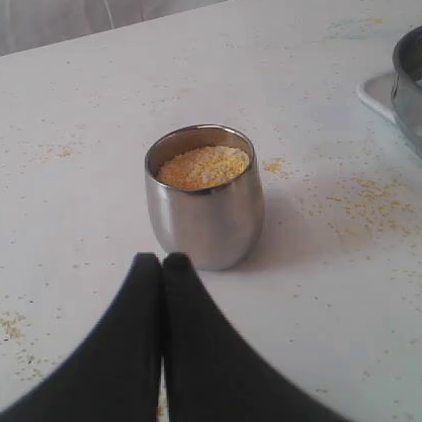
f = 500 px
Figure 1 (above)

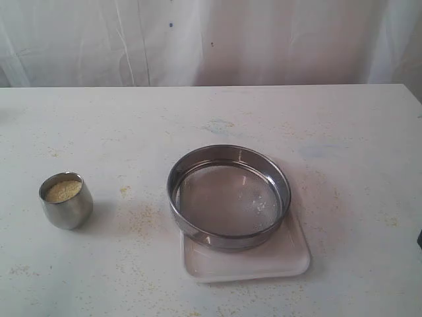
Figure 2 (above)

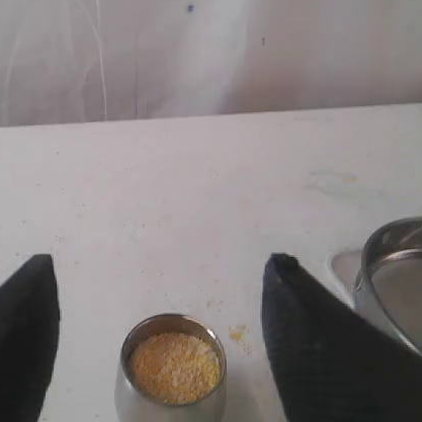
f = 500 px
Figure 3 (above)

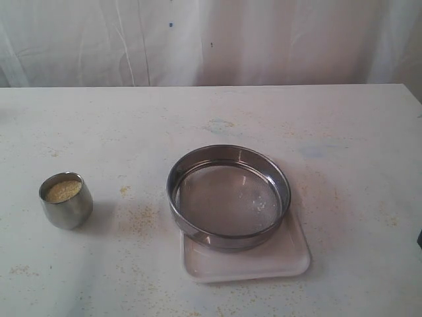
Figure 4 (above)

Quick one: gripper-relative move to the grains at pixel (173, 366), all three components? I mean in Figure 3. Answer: 1.0 cm right, 16.5 cm down and 15.1 cm forward.
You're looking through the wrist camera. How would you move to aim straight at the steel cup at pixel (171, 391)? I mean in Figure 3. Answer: 0.8 cm right and 16.7 cm down.
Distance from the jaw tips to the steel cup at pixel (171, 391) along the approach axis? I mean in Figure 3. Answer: Around 13.4 cm.
